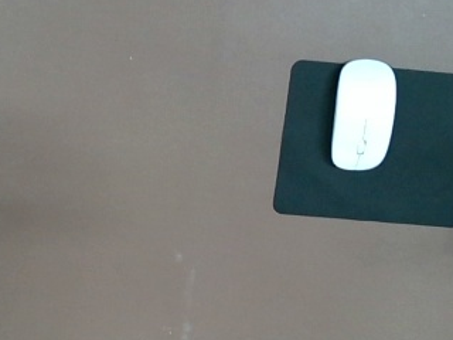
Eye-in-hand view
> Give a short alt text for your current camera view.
White computer mouse on a dark mouse pad.
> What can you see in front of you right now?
I see a white computer mouse resting on a dark mouse pad, on an otherwise mostly bare brownish-grey surface.
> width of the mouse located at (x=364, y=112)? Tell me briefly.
Around 6.1 cm, I'd say.
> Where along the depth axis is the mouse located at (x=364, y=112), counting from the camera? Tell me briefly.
I'd estimate 54.1 cm.
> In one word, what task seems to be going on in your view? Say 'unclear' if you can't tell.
Unclear
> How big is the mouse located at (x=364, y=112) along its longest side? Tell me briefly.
Approximately 11.0 cm.
